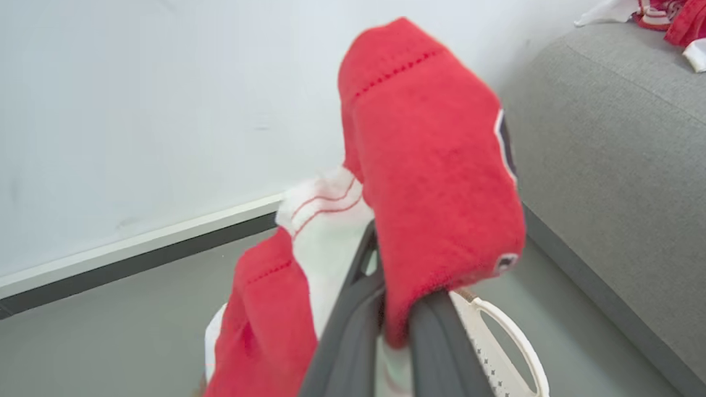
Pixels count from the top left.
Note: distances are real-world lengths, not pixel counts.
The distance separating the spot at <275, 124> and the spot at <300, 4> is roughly 15.8 centimeters.
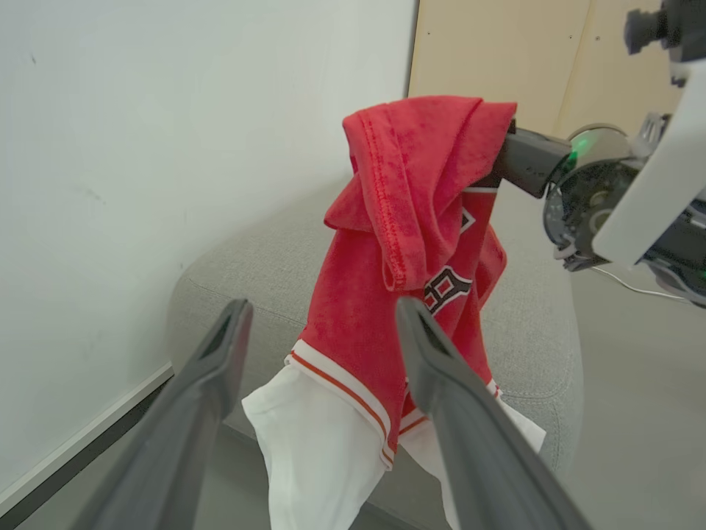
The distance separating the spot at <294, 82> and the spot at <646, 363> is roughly 98.4 centimeters.
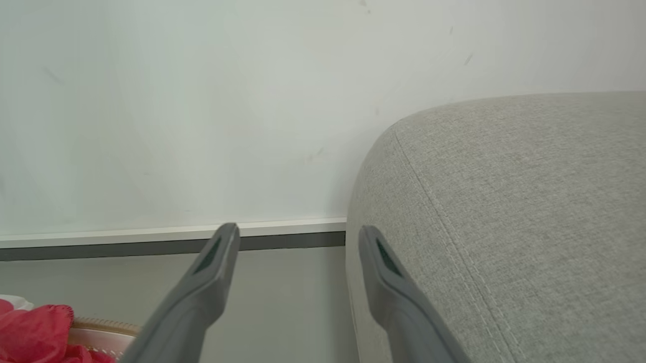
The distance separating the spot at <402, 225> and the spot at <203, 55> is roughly 35.3 centimeters.
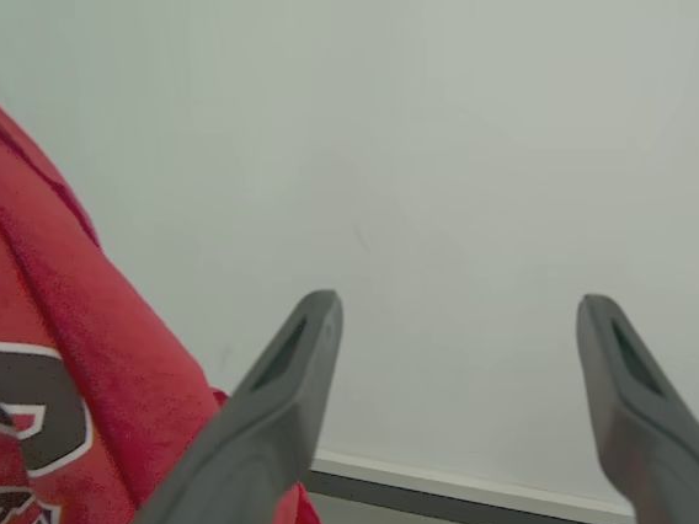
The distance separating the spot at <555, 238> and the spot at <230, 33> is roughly 39.1 centimeters.
